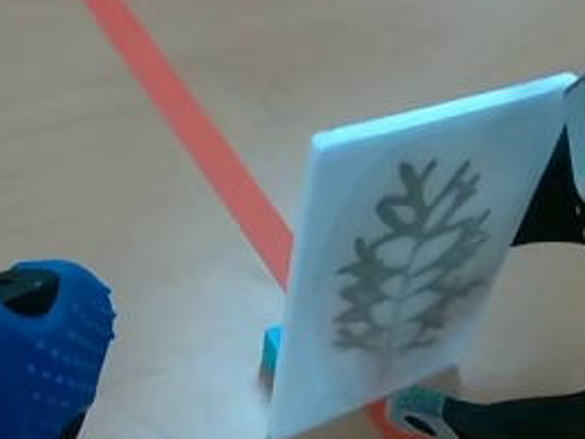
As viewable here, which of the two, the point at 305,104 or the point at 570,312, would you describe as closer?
the point at 570,312

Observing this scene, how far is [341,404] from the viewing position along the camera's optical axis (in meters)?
0.333

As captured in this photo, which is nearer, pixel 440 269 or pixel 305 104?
pixel 440 269

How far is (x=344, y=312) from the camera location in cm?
28.9

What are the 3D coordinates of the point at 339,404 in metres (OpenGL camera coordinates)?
(0.018, -0.070, -0.332)

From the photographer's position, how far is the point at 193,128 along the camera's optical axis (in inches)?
16.98

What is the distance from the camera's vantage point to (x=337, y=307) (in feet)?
0.934

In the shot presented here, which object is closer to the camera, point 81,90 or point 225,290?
point 225,290

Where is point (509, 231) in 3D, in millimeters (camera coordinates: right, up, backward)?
(75, -4, -298)

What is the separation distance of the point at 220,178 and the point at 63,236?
0.075 metres

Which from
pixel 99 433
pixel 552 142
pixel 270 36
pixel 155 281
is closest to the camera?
pixel 552 142

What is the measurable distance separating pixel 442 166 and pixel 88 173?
0.203 metres

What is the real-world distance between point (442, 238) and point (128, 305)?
0.143m

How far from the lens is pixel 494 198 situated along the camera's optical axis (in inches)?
10.96

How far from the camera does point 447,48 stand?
0.491 meters

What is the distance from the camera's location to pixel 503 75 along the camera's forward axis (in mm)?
481

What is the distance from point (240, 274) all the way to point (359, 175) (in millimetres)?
146

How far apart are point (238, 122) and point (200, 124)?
18 millimetres

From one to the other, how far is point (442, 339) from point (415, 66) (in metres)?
0.194

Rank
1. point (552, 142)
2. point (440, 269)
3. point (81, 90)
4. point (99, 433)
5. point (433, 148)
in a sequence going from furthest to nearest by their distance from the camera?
point (81, 90) → point (99, 433) → point (440, 269) → point (552, 142) → point (433, 148)

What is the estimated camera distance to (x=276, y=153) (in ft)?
1.400

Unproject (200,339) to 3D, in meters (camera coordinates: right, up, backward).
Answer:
(-0.036, -0.048, -0.357)

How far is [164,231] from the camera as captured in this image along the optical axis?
390 mm
